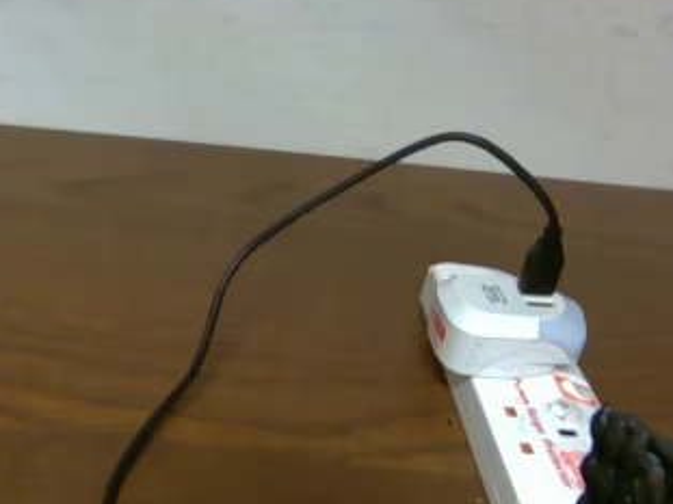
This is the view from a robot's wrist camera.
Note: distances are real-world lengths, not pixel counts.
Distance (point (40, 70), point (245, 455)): 407 millimetres.
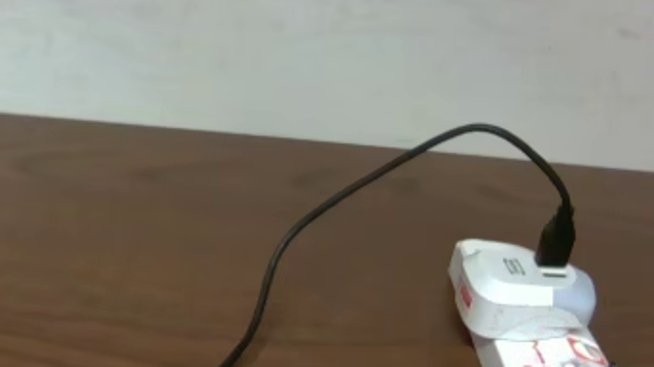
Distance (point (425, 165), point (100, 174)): 300 millimetres.
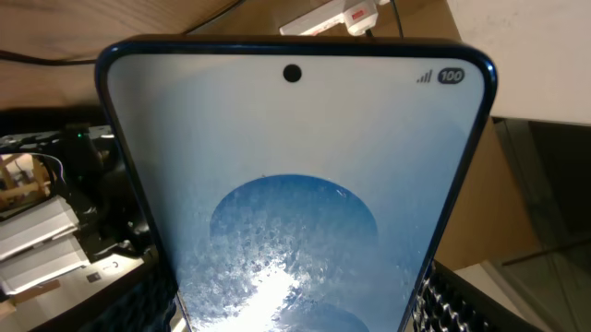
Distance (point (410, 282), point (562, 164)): 1257 millimetres.
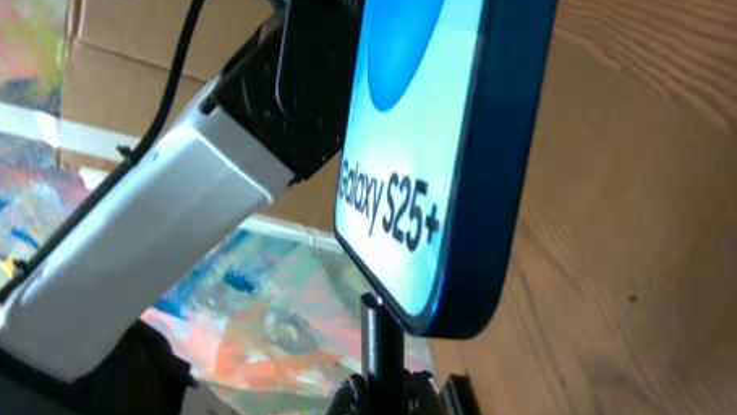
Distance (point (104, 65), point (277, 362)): 654 millimetres.
